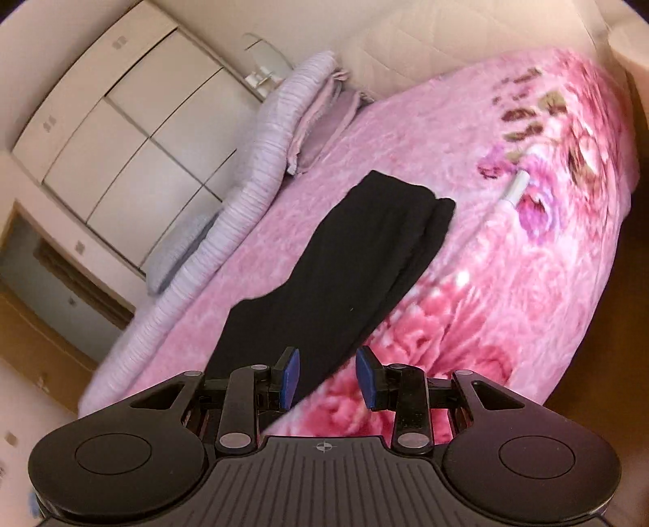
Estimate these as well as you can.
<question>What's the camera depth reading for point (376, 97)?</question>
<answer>98.7 cm.</answer>
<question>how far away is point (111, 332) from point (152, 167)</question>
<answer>222.3 cm.</answer>
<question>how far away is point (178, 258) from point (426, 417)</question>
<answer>113.8 cm.</answer>
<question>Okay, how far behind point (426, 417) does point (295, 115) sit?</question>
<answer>86.6 cm.</answer>
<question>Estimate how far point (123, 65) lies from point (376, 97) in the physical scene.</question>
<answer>217.6 cm.</answer>
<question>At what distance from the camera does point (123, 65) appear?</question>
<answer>155.5 cm.</answer>
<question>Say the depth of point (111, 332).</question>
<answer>301.9 cm.</answer>
